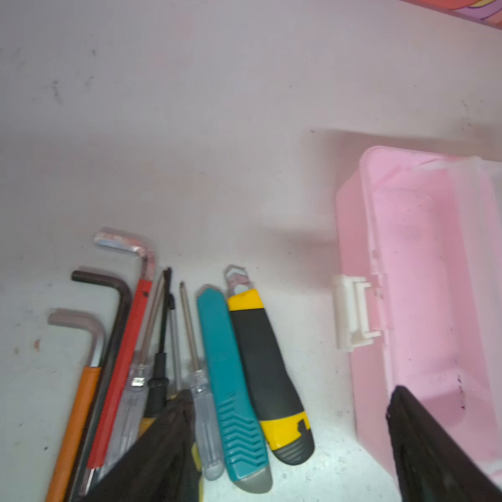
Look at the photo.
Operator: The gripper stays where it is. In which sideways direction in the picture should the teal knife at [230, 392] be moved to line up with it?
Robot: Right
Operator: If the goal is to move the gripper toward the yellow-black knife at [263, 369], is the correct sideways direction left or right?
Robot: Left
